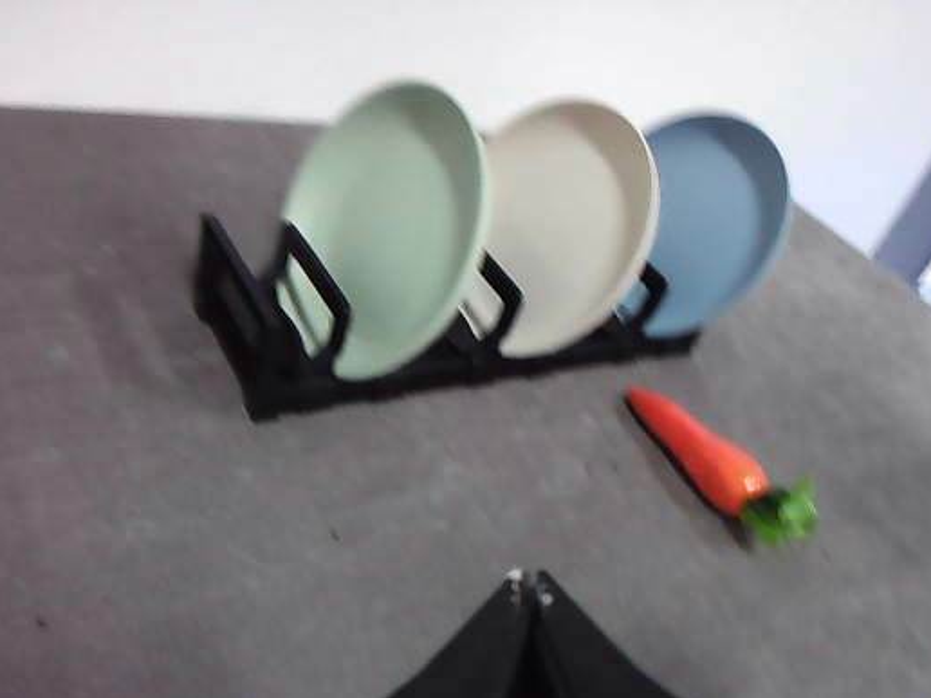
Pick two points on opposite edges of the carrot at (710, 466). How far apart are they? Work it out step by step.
True size ≈ 14.3 cm
Edges: (645, 428), (815, 527)
Size in the image = √((815 − 645)² + (527 − 428)²) = 197 px
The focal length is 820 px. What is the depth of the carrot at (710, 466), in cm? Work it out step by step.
Distance from the camera = focal length × true size / size in the image = 820 × 14.3 / 197 = 59.5 cm
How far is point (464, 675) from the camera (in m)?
0.095
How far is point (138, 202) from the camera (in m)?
0.643
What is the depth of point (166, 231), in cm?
62.6
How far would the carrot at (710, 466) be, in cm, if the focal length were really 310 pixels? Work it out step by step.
Distance from the camera = focal length × true size / size in the image = 310 × 14.3 / 197 = 22.5 cm
